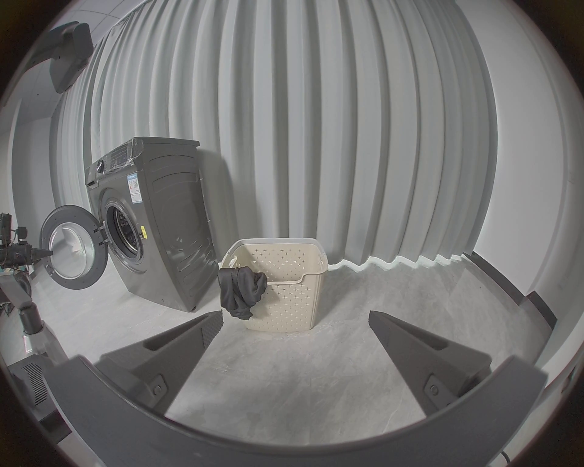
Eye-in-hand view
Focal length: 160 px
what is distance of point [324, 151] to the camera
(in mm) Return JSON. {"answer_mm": 855}
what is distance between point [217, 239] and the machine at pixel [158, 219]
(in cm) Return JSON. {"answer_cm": 53.1}
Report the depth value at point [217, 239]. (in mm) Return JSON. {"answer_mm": 1042}
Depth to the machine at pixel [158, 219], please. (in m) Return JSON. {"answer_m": 0.521}
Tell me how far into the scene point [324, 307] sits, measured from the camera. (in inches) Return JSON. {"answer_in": 30.7}
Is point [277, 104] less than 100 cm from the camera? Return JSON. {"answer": true}
